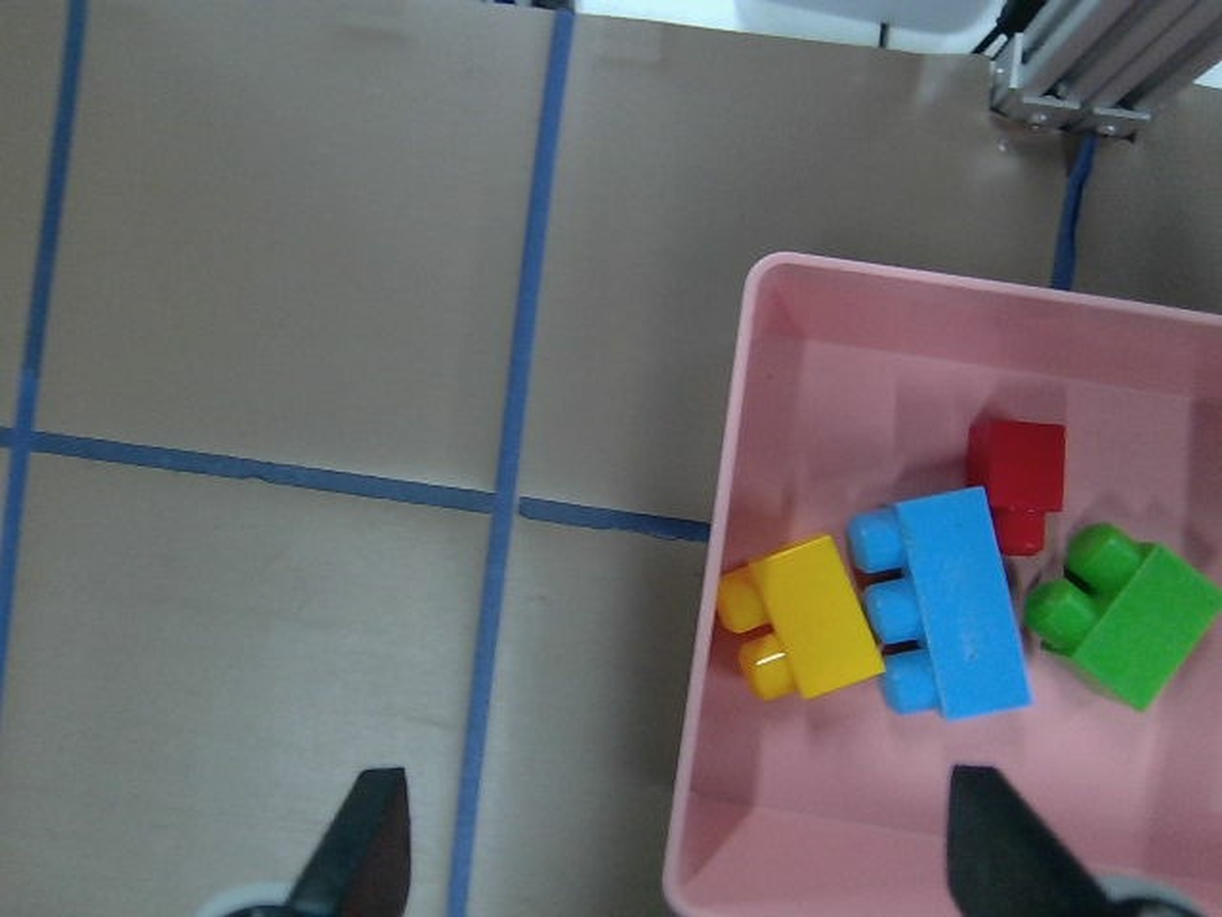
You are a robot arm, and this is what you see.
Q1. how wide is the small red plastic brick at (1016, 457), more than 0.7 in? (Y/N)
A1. Y

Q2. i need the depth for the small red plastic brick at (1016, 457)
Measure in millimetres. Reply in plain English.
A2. The small red plastic brick at (1016, 457) sits 377 mm from the camera.

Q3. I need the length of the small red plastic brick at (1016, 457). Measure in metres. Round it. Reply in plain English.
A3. The longest measurement of the small red plastic brick at (1016, 457) is around 0.06 m.

